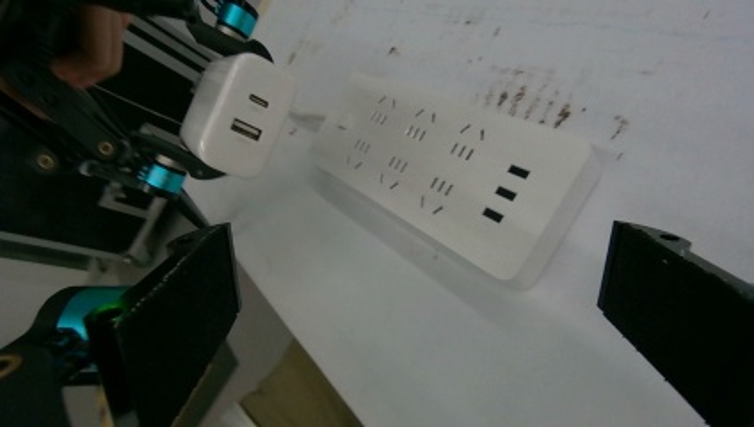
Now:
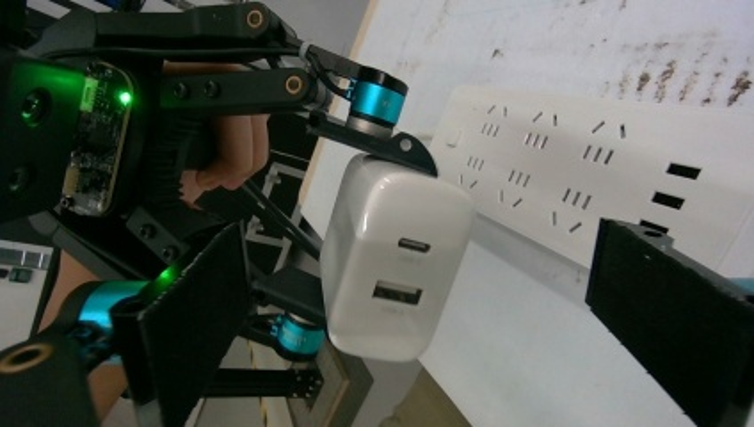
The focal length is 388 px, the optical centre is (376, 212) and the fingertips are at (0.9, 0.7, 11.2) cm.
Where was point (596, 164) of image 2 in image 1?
[459, 159]
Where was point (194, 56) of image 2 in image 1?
out of view
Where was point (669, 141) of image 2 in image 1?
[513, 148]
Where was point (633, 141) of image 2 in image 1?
[489, 144]
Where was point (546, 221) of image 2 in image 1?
[415, 203]
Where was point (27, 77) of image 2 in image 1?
out of view
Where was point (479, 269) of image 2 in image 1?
[354, 244]
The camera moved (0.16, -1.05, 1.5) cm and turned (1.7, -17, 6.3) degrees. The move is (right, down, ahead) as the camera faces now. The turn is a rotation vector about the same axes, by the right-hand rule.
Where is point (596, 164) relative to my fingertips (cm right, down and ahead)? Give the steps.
In image 1: (459, 159)
Lens distortion: small
Without the rotation = (459, 159) rotated by (-1.7, 17, -6.3) degrees = (584, 149)
Parallax in y = 149 - 164 = -15 px
Pixels from centre = 149 - 212 = -63 px
Depth = (focal length * move down - pixels from centre * move ahead) / parallax = (388 * (-1.05) - (-63) * 1.5) / (-15) = (-407.4 - (-94.5)) / (-15) = -312.9 / (-15) = 20.9 cm
Right of the camera = (x - centre x) * depth / focal length = (596 - 376) * 20.9 / 388 = 11.9 cm
Down from the camera = (y - centre y) * depth / focal length = (164 - 212) * 20.9 / 388 = -2.6 cm
From the fingertips = (right, down, depth) - fingertips = (11.9, -2.6, 20.9) - (0.9, 0.7, 11.2) = (11.0, -3.3, 9.7) cm
If I closed now, would that point be between the fingertips? no
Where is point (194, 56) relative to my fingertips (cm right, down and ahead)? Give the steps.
In image 1: out of view, so can't triangulate
Depth by eye: about 10.5 cm
Right of the camera = (x - centre x) * depth / focal length = (194 - 376) * 10.5 / 388 = -4.9 cm
Down from the camera = (y - centre y) * depth / focal length = (56 - 212) * 10.5 / 388 = -4.2 cm
From the fingertips = (right, down, depth) - fingertips = (-4.9, -4.2, 10.5) - (0.9, 0.7, 11.2) = (-5.8, -4.9, -0.7) cm
If I closed now, would that point be between the fingertips? no
